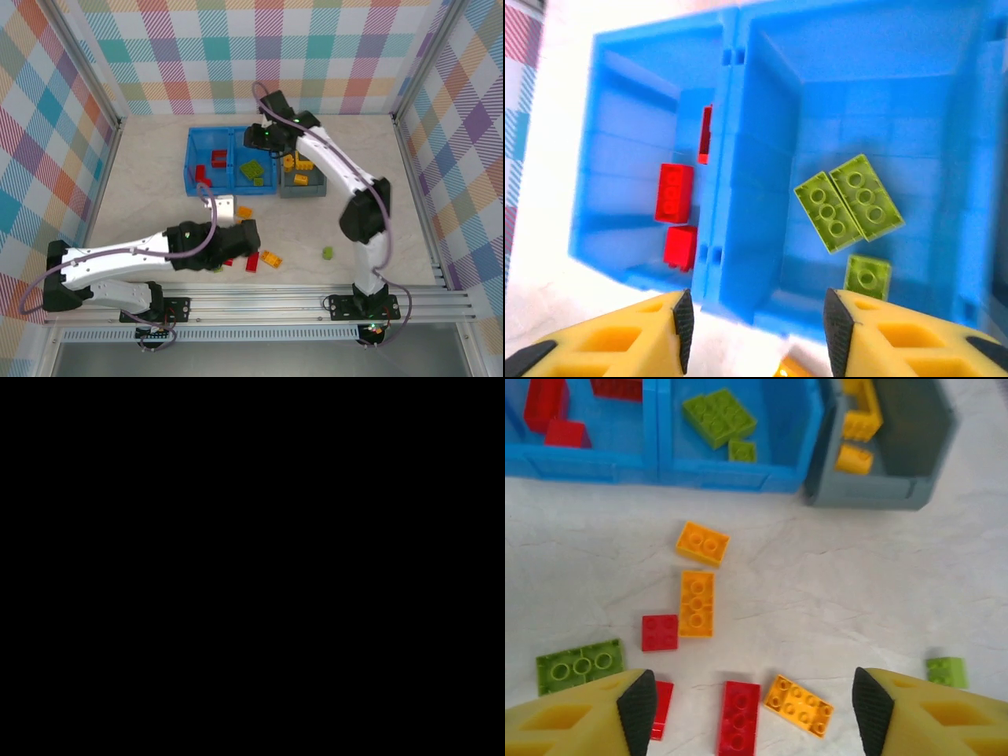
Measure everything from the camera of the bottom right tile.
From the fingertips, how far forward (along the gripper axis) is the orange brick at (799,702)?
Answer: approximately 5.2 inches
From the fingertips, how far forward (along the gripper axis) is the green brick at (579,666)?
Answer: approximately 4.9 inches
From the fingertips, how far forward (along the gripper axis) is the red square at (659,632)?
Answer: approximately 6.1 inches
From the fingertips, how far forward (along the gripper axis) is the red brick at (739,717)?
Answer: approximately 4.6 inches
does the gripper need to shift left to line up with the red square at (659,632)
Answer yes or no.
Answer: yes
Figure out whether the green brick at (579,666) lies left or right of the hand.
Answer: left
